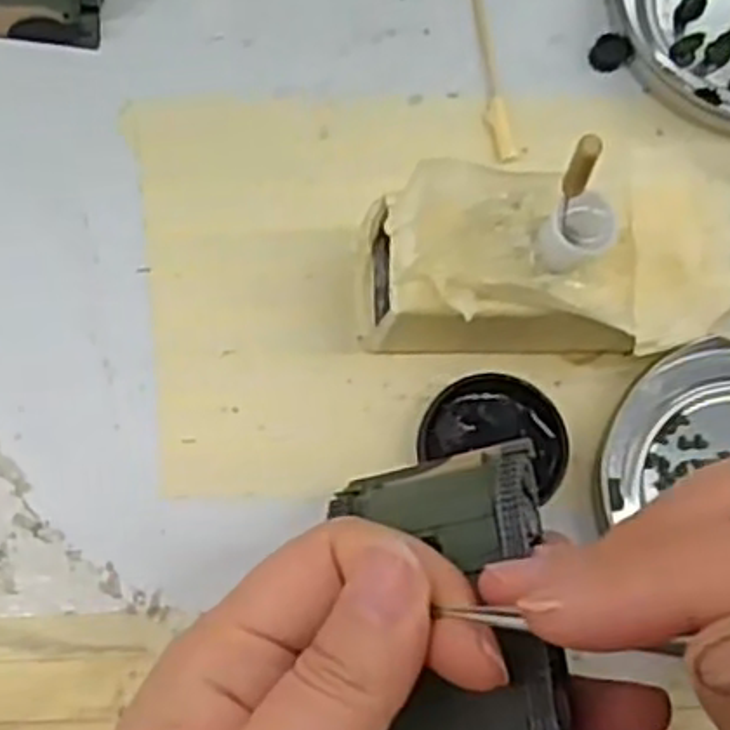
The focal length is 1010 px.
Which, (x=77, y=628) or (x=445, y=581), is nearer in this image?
(x=445, y=581)

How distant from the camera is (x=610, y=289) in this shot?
244 millimetres

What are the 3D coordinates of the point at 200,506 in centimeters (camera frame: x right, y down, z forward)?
(-4.1, 3.6, 24.8)

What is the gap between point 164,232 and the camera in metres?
0.265

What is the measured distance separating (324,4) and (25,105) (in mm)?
87

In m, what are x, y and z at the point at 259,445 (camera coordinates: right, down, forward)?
(-0.027, 0.021, 0.254)

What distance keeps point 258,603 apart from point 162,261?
0.351 feet

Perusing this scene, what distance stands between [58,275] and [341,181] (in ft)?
0.260

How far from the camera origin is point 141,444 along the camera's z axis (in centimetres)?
25.0

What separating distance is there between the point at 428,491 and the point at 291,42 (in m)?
0.136

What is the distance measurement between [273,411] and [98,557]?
5.8cm

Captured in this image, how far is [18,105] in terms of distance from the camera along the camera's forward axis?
0.879ft

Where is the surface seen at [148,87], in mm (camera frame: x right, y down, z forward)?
(-59, -74, 275)

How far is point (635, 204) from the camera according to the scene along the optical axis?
25.1 centimetres

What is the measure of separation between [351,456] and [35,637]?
9.1 centimetres

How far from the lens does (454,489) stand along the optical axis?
222 millimetres

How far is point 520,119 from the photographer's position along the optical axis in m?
0.289

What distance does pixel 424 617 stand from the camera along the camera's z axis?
180 mm

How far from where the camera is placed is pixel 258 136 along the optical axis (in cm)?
27.8
